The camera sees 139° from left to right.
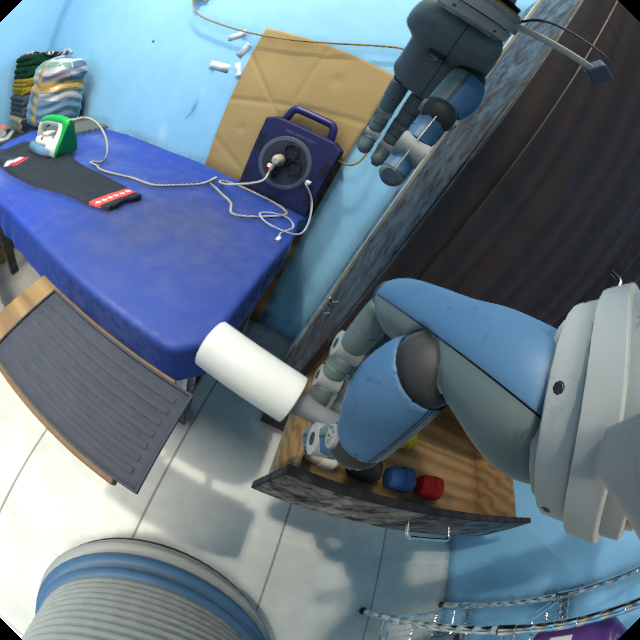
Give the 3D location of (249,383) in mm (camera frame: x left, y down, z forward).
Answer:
(62, 56, 223)

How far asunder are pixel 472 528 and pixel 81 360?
0.866 m

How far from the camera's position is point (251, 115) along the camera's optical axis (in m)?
0.631

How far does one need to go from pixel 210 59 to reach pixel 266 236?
0.718 m

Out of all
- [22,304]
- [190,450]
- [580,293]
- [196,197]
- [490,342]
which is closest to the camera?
[490,342]

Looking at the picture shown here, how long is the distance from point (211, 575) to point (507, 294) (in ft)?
2.822

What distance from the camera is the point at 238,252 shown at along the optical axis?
49.8 centimetres

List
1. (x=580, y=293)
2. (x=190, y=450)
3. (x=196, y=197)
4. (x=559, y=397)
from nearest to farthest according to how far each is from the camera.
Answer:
(x=559, y=397) → (x=580, y=293) → (x=196, y=197) → (x=190, y=450)

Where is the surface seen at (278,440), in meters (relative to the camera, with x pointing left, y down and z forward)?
(0.145, 0.420, 0.845)

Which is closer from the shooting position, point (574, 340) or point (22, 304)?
point (574, 340)

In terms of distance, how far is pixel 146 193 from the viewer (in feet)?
1.586

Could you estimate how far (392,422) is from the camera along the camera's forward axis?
11.6cm

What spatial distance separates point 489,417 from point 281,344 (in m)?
1.099

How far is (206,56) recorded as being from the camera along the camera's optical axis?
503 mm

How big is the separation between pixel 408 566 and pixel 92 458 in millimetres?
1111

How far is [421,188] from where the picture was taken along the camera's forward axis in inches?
17.67

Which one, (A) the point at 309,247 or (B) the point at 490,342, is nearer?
(B) the point at 490,342

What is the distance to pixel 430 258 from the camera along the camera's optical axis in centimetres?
37.4

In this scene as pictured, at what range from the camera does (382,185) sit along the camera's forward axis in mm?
711

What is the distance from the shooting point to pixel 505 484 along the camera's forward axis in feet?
1.907

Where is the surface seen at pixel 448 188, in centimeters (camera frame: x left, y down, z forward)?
(-18.0, -18.5, 30.8)

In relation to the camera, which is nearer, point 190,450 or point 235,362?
point 235,362

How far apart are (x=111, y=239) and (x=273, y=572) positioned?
939 mm
